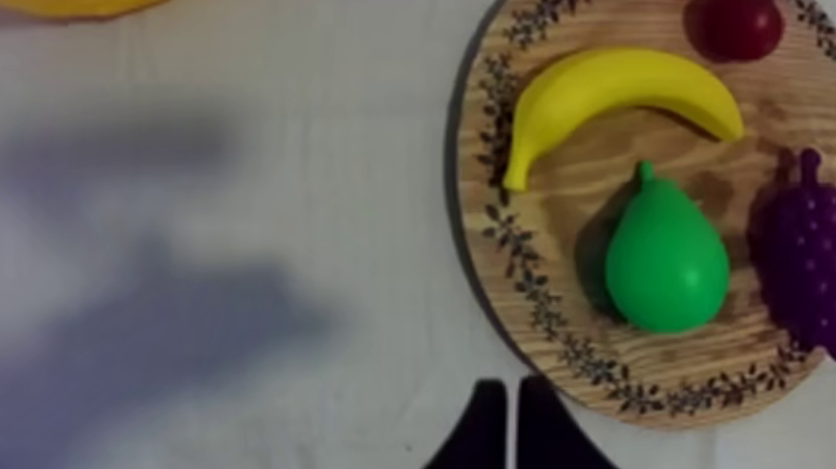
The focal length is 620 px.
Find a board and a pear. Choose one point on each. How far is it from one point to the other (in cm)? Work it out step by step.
Board: at (525, 268), depth ~ 34.5 cm
Pear: at (664, 265), depth ~ 31.7 cm
Difference in the image plane ~ 7.2 cm
Depth difference = 34.5 - 31.7 = 2.8 cm
Straight-line distance = sqrt(difference in the image plane**2 + depth difference**2) = sqrt(7.2**2 + 2.8**2) = 7.7 cm
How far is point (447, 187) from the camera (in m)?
0.337
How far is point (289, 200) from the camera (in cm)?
31.2
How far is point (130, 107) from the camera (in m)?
0.281
